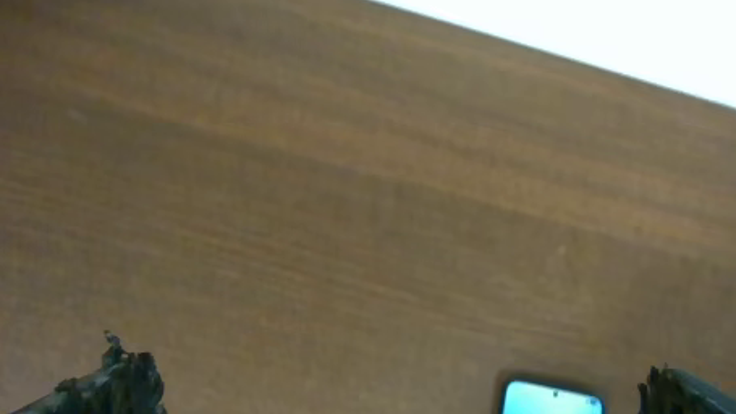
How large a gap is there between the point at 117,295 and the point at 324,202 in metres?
0.155

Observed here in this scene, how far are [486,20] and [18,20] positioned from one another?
1.200 feet

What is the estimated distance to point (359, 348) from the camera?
0.375 meters

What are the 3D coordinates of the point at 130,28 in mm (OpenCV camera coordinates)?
(-186, -140, 427)

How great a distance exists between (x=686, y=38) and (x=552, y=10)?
0.106 m

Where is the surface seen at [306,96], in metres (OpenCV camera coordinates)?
(-0.048, -0.088, 0.423)

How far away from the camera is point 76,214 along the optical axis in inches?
15.21

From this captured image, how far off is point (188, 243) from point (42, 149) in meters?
0.126

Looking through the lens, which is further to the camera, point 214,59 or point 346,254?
point 214,59

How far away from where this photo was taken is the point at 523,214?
1.346 feet

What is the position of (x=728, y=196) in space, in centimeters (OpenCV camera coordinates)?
(31.3, -0.9, 42.8)

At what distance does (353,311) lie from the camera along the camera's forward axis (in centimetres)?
38.2

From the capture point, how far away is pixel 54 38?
420 mm

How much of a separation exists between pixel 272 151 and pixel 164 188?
0.269 feet

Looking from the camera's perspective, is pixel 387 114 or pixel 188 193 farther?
pixel 387 114

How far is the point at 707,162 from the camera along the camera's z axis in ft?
1.428

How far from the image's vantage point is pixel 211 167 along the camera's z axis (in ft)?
1.320

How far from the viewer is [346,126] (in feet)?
1.374

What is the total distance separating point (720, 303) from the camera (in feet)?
1.321

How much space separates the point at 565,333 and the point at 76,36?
0.439 m
